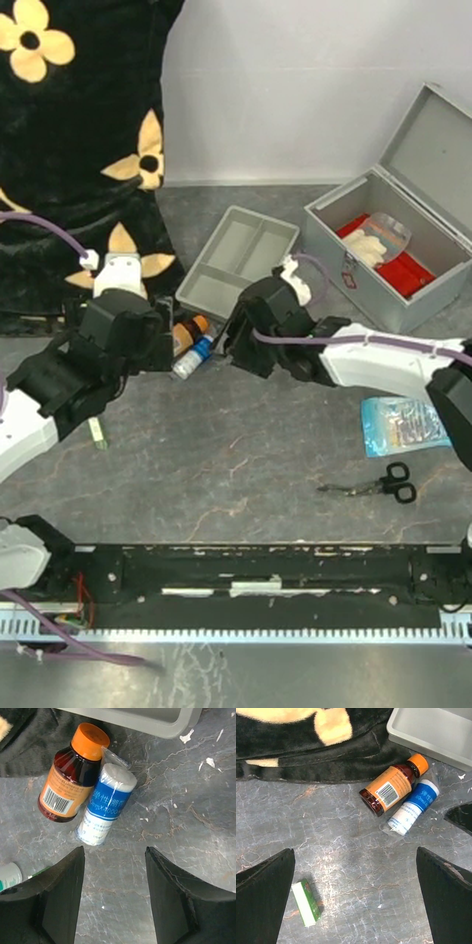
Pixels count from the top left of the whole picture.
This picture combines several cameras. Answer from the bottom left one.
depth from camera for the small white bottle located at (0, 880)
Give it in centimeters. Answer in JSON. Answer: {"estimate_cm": 39.9}
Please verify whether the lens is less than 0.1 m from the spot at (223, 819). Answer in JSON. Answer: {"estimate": false}
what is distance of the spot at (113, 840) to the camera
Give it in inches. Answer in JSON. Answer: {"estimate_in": 9.1}
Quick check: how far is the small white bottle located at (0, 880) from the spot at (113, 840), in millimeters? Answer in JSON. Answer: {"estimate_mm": 288}
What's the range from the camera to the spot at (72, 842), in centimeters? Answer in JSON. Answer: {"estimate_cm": 28.2}
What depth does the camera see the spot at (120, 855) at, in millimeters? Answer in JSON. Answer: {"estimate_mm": 231}
